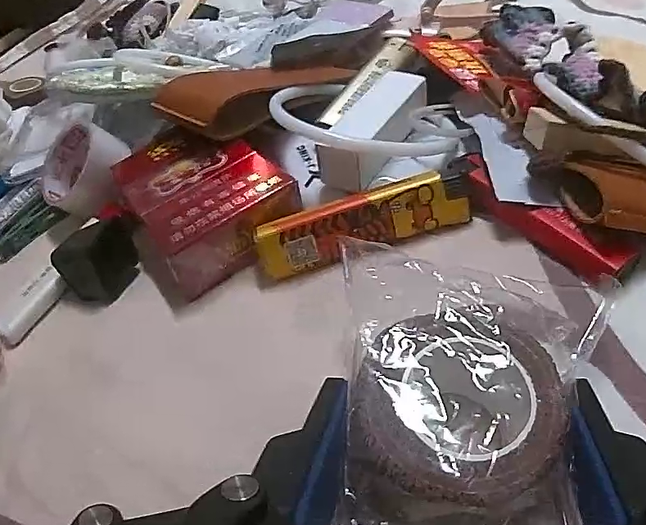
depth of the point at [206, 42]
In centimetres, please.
30.4 centimetres
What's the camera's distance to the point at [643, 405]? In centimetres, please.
10.8 centimetres
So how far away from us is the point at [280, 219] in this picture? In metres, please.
0.184 metres
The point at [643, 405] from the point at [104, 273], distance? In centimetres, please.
18.4 centimetres
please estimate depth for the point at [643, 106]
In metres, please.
0.163 metres
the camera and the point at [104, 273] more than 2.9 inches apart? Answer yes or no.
yes
